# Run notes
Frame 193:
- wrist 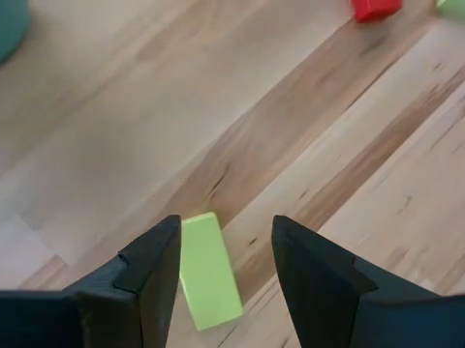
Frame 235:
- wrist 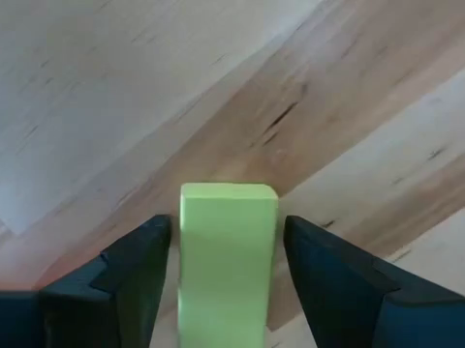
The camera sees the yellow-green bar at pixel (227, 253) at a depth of 92 millimetres.
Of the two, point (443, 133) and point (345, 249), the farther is point (443, 133).
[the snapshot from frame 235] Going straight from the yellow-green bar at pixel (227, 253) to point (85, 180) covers 49 millimetres.
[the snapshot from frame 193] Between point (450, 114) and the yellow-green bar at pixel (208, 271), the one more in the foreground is the yellow-green bar at pixel (208, 271).
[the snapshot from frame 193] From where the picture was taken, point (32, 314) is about 32 millimetres away.
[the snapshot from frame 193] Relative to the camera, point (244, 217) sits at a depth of 191 millimetres.
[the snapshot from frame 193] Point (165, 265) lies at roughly 76 millimetres from the camera.
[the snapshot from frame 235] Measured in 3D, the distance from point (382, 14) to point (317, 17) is 19 millimetres.
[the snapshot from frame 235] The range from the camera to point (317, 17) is 91 millimetres.
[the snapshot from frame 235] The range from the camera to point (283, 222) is 106 millimetres.
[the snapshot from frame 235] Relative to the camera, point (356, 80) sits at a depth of 97 millimetres.
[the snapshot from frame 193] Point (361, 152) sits 214 millimetres from the camera.
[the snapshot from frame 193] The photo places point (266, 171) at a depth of 196 millimetres.
